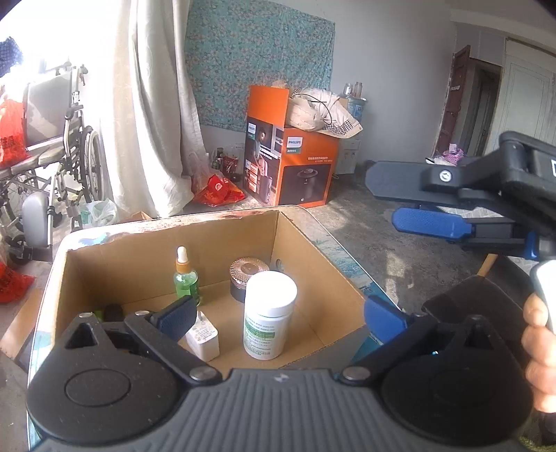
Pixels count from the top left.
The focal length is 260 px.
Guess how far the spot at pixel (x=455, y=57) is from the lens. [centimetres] 236.2 cm
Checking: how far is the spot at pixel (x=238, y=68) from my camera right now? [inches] 64.3 in
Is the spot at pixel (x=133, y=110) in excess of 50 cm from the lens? yes
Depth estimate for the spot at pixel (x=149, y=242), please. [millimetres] 316 mm
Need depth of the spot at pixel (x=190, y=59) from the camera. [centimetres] 143.1 cm
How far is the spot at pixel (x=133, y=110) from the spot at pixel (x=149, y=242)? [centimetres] 103.8 cm
